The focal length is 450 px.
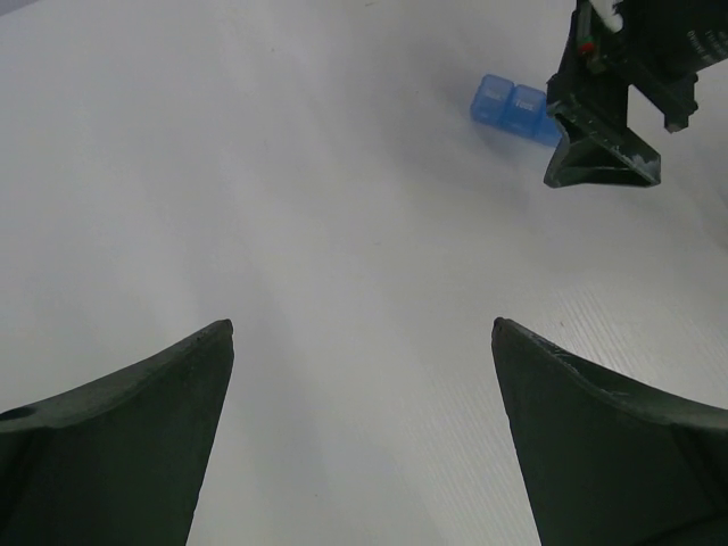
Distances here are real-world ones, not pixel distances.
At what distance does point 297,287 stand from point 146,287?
13.2cm

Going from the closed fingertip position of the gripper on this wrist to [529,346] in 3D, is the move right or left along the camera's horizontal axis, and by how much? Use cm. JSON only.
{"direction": "right", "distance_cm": 4.4}

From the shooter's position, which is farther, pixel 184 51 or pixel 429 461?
pixel 184 51

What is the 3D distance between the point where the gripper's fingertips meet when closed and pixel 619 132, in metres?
0.19

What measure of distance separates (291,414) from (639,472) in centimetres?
30.5

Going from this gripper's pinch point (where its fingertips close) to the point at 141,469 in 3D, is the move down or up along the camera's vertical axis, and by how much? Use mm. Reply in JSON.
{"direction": "down", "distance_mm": 22}

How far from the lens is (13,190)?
0.41 m

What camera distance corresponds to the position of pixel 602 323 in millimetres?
348

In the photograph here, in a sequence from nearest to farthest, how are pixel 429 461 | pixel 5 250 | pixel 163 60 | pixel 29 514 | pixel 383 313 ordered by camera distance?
1. pixel 29 514
2. pixel 429 461
3. pixel 383 313
4. pixel 5 250
5. pixel 163 60

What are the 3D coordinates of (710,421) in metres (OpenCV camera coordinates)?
(0.050, 0.021, 0.065)

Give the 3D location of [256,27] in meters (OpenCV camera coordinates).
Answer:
(-0.112, -0.251, 0.444)

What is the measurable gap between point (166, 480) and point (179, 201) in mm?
343

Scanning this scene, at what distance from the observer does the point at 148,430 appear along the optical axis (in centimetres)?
9.2

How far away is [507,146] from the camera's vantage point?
0.39 metres

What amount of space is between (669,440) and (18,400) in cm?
45.1

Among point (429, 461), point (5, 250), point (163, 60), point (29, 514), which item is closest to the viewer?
point (29, 514)

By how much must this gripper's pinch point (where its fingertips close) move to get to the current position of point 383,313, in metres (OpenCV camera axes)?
(0.015, 0.012, 0.213)

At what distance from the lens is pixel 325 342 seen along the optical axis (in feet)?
1.18

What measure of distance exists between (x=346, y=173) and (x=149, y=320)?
0.21 meters

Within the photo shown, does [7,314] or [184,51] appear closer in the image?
[7,314]

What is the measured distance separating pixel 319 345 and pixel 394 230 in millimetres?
115

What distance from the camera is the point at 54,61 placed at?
44.5 cm

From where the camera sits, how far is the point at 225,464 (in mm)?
340

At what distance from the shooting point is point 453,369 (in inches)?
13.67

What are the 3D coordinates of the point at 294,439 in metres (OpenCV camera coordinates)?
(-0.057, 0.126, 0.341)

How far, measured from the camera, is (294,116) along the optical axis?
41.5 cm

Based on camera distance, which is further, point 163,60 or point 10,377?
point 163,60
